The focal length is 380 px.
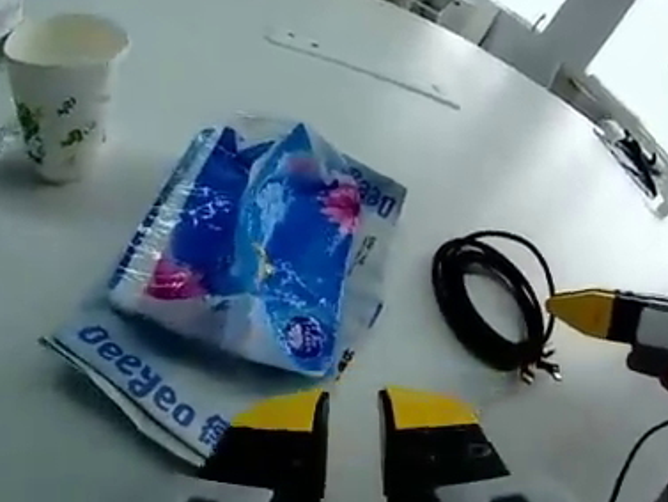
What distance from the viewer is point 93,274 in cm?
15.7

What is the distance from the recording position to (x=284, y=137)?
0.20 metres

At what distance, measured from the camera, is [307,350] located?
0.17 metres

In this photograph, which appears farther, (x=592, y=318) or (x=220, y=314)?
(x=592, y=318)

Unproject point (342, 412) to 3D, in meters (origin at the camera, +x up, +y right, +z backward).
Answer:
(-0.079, 0.004, -0.170)

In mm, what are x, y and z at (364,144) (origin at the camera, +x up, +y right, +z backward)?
(95, 26, -323)

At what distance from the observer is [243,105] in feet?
0.94

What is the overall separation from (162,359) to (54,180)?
4.98 inches

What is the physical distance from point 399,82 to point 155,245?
1.343ft

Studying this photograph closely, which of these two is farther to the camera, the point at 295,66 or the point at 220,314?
the point at 295,66

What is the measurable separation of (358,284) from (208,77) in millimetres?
229

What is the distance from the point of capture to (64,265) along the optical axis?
152 mm

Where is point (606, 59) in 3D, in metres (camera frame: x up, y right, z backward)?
(1.417, 2.051, -1.977)

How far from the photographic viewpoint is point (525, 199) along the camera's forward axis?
1.323 ft

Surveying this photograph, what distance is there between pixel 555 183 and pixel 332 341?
19.08 inches

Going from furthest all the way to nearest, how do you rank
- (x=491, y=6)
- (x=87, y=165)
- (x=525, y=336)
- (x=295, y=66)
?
(x=491, y=6) → (x=295, y=66) → (x=525, y=336) → (x=87, y=165)

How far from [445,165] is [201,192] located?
0.26 metres

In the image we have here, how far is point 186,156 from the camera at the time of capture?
0.648 feet

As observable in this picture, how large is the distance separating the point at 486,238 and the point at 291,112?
20.5 cm

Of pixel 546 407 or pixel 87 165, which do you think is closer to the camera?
pixel 87 165

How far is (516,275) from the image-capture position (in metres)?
0.28

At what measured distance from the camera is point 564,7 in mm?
2245

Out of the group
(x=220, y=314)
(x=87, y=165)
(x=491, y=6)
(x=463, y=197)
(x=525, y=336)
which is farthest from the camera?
(x=491, y=6)
